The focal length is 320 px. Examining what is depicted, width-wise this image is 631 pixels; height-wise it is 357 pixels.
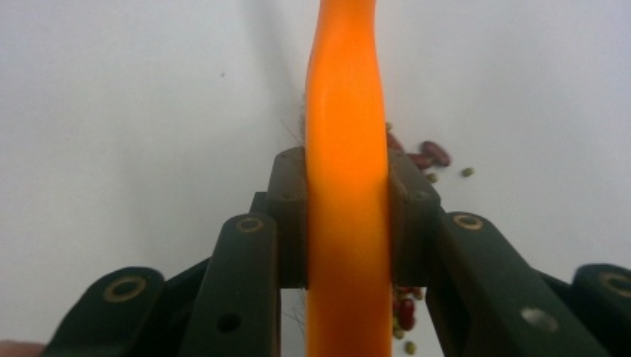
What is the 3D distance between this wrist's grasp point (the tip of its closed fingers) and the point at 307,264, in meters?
0.035

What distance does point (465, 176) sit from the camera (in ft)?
0.518

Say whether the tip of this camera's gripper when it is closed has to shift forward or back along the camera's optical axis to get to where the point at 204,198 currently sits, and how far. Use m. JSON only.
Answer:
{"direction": "forward", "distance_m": 0.044}

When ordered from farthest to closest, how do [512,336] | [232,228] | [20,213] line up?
[20,213]
[232,228]
[512,336]

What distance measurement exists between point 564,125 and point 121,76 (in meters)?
0.230

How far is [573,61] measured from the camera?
169 millimetres

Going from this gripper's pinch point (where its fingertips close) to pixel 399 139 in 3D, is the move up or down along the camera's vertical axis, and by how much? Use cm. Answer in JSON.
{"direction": "up", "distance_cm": 2.8}

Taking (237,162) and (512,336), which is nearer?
(512,336)

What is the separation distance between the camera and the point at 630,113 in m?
0.164

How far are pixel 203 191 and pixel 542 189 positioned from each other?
0.544 ft

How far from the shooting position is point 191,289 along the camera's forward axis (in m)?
0.068

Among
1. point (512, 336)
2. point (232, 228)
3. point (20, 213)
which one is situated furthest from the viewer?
point (20, 213)

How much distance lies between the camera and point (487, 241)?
0.066 meters

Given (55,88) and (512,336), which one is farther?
(55,88)

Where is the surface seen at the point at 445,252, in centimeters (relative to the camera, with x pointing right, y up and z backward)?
(2.8, -1.5, -6.8)

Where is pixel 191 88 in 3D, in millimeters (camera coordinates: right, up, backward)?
(-63, 47, -166)

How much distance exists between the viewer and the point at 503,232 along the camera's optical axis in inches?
6.05

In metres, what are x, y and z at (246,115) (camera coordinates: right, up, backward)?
(-0.034, 0.032, -0.163)

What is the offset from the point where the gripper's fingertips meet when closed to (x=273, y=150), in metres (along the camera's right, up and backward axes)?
(-0.029, 0.022, -0.048)

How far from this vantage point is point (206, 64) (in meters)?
0.168

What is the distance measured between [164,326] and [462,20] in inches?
7.60

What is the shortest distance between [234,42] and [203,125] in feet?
0.158

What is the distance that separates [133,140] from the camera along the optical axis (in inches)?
6.34

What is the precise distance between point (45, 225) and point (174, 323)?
136mm

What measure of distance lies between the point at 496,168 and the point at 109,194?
0.624ft

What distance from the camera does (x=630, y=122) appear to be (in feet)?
0.537
